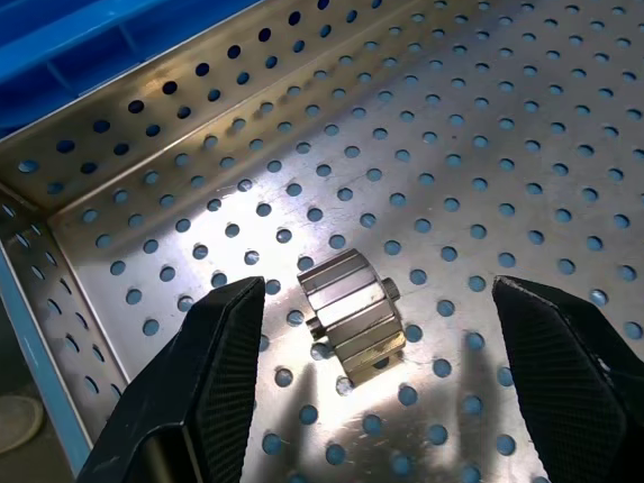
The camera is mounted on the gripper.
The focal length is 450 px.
> Please report the distance between the lens and point (368,340). Report lengths in cm. A rough figure will do.
14 centimetres
> Please report the distance between the lens and point (574,462). Report lengths in cm. A rough figure will do.
7 centimetres
> Please report the distance between the lens and point (265,183). Report lengths in cm. A rough figure will do.
19 centimetres
> Please report the distance between the lens and point (243,120). Report lengths in cm. A rough figure will do.
20 centimetres
